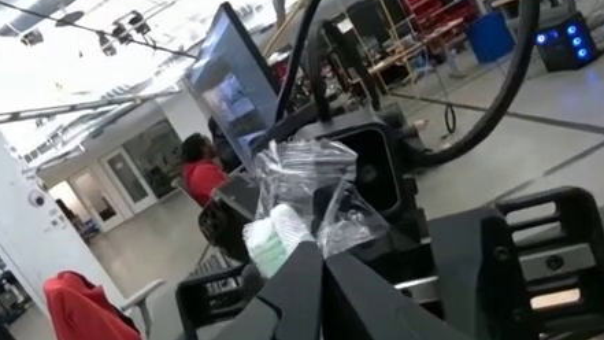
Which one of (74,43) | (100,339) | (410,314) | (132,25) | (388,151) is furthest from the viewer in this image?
(132,25)

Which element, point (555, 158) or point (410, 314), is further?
point (555, 158)

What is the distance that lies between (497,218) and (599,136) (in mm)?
3393

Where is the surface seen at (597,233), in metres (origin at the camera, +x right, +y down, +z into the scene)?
(0.118, 0.026, 0.182)

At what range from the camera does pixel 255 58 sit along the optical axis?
0.860 metres

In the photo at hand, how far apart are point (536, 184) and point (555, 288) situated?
2.982 m

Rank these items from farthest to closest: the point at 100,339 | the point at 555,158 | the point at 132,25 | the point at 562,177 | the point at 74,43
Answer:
the point at 132,25 → the point at 74,43 → the point at 555,158 → the point at 562,177 → the point at 100,339

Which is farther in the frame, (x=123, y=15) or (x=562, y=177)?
(x=123, y=15)

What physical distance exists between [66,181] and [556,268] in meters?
5.520

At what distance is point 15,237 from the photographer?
3.832 metres

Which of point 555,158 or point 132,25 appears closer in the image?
point 555,158

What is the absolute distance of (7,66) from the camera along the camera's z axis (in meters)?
3.899

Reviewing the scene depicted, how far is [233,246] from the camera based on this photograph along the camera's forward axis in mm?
548

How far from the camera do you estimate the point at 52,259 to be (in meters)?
3.995

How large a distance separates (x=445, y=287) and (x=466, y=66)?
616.1 centimetres

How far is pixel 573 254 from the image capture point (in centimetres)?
18.5

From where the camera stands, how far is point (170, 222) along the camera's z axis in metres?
5.265

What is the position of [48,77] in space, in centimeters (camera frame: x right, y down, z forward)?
(-256.0, -93.5, 435.3)

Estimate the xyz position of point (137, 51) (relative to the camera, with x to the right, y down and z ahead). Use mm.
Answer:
(-1883, -1354, 5013)

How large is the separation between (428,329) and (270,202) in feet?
0.211

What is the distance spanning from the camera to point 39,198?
13.570 ft

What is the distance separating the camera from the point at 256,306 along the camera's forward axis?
0.071 metres

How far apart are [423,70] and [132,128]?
3.655 meters
